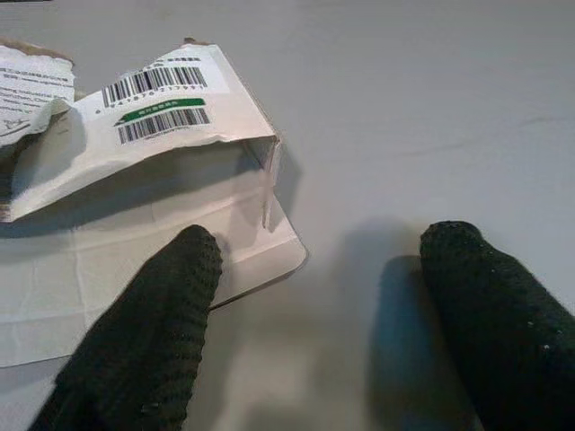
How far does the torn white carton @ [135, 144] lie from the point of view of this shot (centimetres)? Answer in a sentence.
That's 11 centimeters.
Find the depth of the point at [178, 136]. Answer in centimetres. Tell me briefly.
About 11 centimeters.
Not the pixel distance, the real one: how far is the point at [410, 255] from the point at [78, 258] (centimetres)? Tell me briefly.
10 centimeters or so.
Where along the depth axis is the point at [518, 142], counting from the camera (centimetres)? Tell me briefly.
14 centimeters, roughly.
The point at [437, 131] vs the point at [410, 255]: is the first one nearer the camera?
no
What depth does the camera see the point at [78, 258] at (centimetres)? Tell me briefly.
11 centimeters, roughly.
